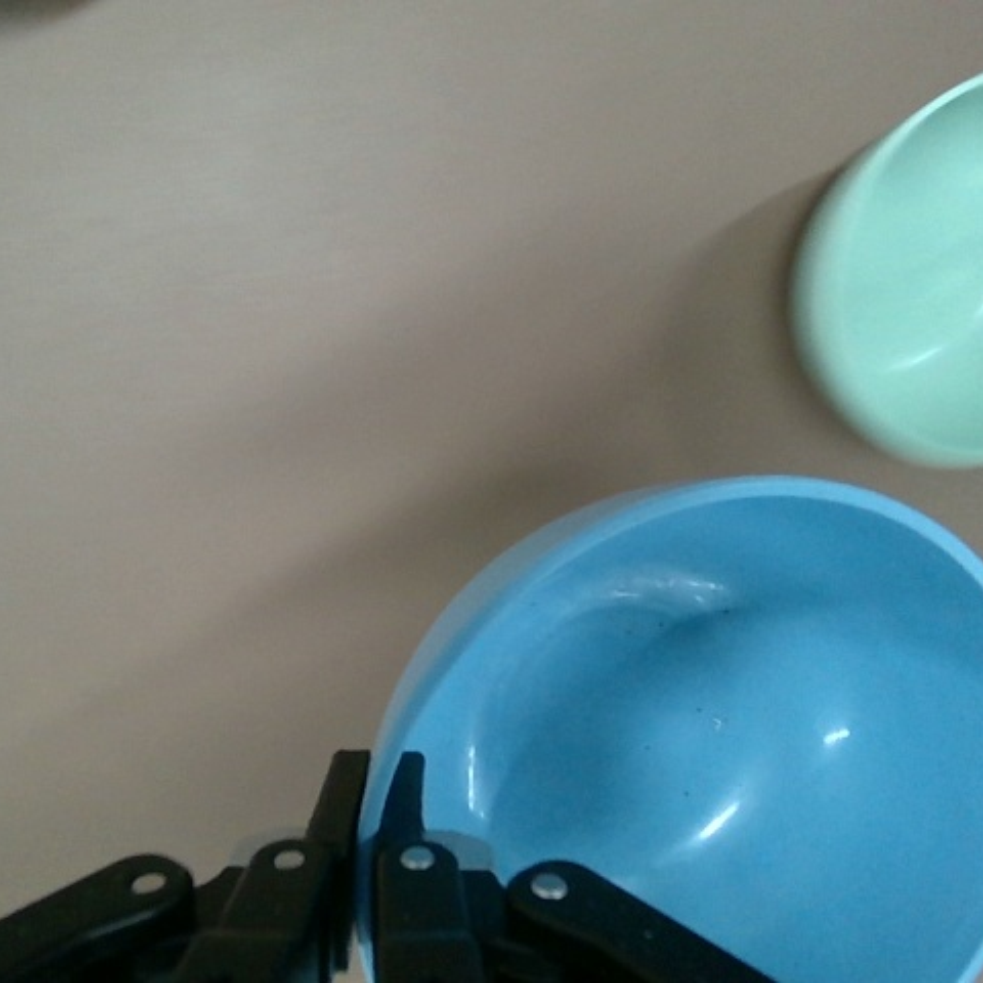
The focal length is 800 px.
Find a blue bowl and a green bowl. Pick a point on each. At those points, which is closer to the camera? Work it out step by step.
Blue bowl: at (748, 738), depth ≈ 18.6 cm
Green bowl: at (951, 265), depth ≈ 29.3 cm
Compare the depths: 18.6 < 29.3
Closer to the camera: blue bowl
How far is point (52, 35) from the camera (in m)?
0.267
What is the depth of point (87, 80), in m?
0.272
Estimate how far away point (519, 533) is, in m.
0.337
